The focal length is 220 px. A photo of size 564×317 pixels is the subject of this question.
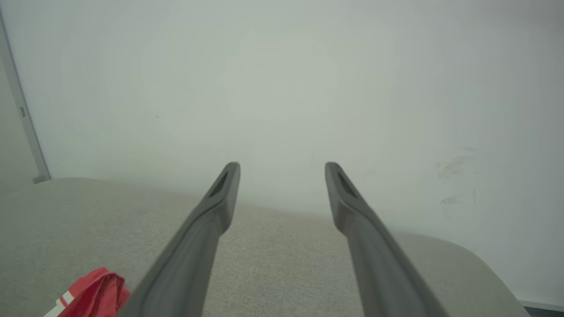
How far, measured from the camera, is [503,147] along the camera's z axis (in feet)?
1.627

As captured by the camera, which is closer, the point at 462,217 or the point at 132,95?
the point at 462,217

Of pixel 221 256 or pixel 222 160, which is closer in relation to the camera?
pixel 221 256

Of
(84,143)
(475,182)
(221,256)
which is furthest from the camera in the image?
(84,143)

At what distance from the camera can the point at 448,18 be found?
45.1cm

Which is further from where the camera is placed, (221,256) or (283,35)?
(283,35)

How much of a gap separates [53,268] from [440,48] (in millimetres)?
835

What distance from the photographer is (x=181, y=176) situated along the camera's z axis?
2.360 ft

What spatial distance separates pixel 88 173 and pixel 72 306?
2.765ft

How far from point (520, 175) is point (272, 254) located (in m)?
0.640

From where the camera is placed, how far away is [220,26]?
0.558 m

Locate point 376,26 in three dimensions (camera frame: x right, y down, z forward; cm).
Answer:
(22.2, -29.5, 48.5)

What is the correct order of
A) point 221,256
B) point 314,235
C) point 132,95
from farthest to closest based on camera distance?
point 132,95
point 314,235
point 221,256

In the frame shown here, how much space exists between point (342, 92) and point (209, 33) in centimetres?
38.6

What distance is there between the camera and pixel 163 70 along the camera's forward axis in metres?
0.629

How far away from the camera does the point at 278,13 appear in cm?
52.1

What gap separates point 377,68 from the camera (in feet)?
1.667

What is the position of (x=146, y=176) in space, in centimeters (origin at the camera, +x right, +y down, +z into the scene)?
(-47.7, 7.7, 75.6)

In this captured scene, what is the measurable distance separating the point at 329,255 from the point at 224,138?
43.7 centimetres

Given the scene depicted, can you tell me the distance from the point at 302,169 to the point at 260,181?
135 mm

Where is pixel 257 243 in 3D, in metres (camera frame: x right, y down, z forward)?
(-0.040, 0.160, 0.386)

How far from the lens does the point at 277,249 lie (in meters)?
0.374

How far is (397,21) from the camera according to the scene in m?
0.474
